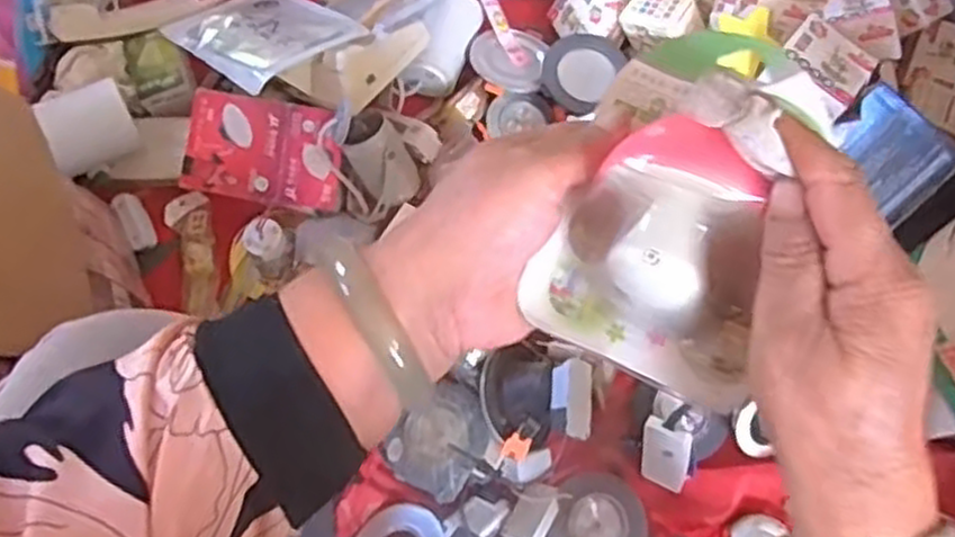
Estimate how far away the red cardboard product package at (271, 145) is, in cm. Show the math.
Edges: (185, 141), (341, 164)
Actual size ≈ 15.8 cm
Apparent size = √((341 − 185)² + (164 − 141)²) = 158 px
Focal length ≈ 820 px
Distance = focal length × actual size ÷ apparent size = 820 × 15.8 ÷ 158 = 82.0 cm
